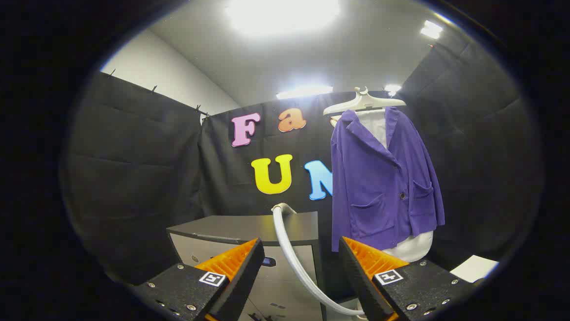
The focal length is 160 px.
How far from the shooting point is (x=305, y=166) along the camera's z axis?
112.7 cm

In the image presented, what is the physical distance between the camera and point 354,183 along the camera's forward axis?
0.493 metres

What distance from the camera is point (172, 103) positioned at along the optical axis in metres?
1.018

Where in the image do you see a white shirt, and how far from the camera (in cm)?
(415,246), 33.4 cm

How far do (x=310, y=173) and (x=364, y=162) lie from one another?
1.998 feet

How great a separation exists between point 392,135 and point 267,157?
2.913 feet

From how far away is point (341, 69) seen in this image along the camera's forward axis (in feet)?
7.192

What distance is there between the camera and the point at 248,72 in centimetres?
209.3

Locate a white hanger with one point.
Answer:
(364,102)

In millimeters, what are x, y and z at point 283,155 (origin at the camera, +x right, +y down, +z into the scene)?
(-12, -44, 1186)

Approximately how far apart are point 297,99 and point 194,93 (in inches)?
51.49

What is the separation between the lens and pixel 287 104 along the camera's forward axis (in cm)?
131.3

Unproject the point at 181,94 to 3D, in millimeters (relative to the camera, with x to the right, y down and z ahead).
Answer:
(-1152, -843, 1353)

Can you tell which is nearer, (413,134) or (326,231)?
(413,134)

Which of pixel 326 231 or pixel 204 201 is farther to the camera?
pixel 204 201

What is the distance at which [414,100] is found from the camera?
2.733ft

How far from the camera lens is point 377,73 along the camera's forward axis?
214.8 centimetres

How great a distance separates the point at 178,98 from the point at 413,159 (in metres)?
1.968

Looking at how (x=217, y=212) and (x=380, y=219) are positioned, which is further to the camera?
(x=217, y=212)
